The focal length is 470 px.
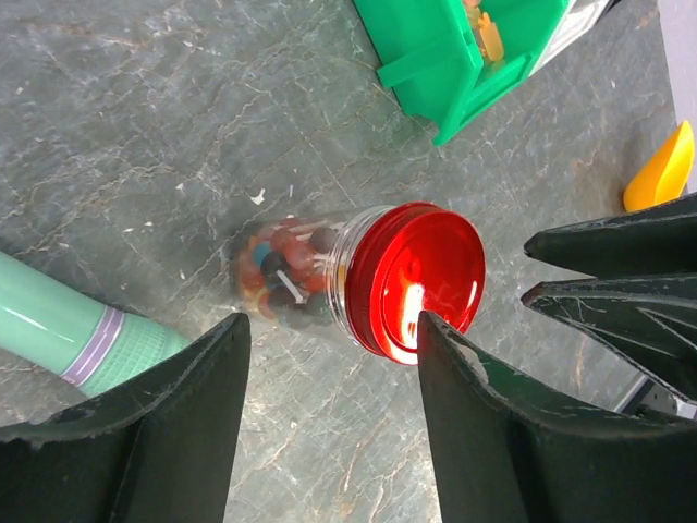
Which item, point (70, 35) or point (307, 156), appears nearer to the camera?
point (70, 35)

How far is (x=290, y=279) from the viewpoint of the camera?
213mm

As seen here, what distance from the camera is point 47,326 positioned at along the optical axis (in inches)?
7.38

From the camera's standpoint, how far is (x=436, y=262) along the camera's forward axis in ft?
0.60

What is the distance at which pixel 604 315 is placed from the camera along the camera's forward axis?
17.5 centimetres

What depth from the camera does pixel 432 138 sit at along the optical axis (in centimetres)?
36.1

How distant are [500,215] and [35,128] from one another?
1.113 ft

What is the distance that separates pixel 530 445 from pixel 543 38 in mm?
361

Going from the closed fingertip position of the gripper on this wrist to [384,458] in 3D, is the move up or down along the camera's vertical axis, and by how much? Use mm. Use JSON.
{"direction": "down", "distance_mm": 122}

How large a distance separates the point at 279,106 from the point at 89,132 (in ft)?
0.35

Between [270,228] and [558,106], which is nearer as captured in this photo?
[270,228]

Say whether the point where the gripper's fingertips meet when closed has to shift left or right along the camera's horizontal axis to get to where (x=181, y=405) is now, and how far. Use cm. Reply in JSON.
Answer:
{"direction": "left", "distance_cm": 2.4}

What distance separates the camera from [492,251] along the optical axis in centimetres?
40.4

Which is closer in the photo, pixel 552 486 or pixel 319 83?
pixel 552 486

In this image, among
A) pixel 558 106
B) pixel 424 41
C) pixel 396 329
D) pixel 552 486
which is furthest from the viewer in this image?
pixel 558 106

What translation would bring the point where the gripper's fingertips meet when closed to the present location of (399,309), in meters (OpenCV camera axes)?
(0.024, -0.001, 0.025)

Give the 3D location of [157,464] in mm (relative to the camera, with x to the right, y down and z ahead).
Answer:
(-29, 31, 71)

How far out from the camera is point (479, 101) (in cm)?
34.3

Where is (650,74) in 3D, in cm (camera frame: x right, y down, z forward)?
(36.7, -22.7, 57.6)

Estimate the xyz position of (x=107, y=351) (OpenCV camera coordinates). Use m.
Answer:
(-0.102, 0.038, 0.196)

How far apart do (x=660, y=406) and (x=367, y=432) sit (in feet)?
1.45

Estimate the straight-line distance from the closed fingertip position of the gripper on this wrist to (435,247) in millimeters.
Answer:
55

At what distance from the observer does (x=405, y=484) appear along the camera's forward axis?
0.35 m

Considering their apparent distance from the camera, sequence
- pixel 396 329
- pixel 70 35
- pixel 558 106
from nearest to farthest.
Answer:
pixel 396 329 < pixel 70 35 < pixel 558 106

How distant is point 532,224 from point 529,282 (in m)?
0.05

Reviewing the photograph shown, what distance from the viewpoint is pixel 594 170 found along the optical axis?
49.9 centimetres

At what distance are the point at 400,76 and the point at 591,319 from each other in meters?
0.21
